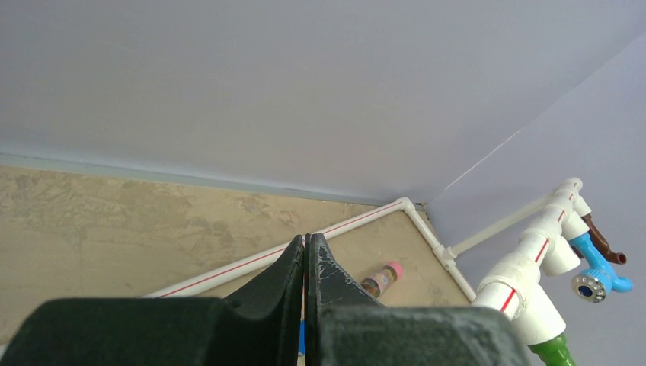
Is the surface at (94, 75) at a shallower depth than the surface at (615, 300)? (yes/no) yes
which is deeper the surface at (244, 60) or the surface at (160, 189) the surface at (160, 189)
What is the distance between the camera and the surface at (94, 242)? 44 centimetres
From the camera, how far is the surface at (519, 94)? 73 centimetres
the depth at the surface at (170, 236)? 50 centimetres
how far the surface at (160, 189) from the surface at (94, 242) 13 centimetres
